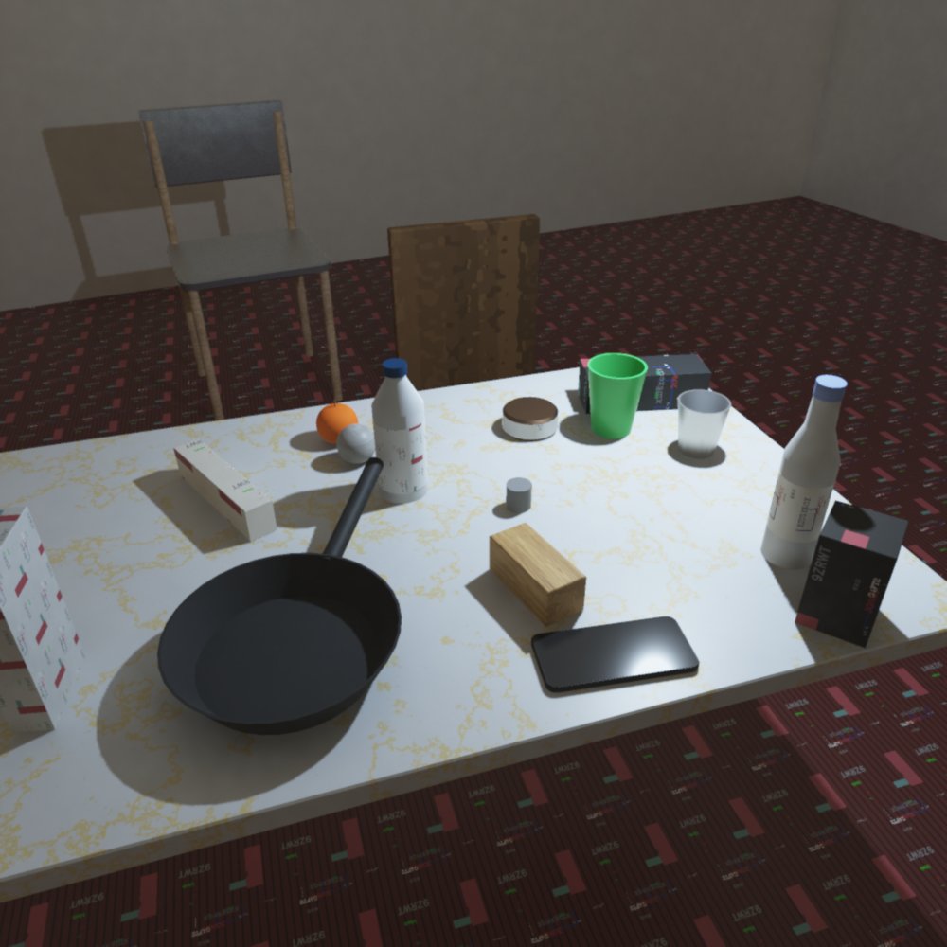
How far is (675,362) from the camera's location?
1.266m

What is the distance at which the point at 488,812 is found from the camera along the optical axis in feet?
4.398

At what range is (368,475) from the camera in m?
0.987

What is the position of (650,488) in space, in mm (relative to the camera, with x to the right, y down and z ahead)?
(241, 20, 1080)

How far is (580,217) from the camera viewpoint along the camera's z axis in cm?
419.8

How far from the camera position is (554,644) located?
0.825 metres

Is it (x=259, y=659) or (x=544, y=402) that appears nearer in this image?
(x=259, y=659)

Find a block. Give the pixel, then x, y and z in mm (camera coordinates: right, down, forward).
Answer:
(537, 574), at (69, 109, 854)

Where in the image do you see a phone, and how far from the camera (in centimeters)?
(613,653), 81.3 centimeters

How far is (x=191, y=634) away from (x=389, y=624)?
0.678 ft

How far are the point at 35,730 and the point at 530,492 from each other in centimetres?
60.3

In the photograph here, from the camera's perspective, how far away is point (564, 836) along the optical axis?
1302mm

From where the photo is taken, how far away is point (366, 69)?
340.8 centimetres

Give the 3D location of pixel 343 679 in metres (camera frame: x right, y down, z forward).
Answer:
(-0.130, 0.206, 0.793)

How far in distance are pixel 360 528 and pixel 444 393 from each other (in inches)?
15.15

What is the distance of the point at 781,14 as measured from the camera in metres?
4.091

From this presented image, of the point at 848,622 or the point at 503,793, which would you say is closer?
the point at 848,622

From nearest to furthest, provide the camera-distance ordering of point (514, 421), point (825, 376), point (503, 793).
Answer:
point (825, 376)
point (514, 421)
point (503, 793)

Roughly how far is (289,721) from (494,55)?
359.9cm
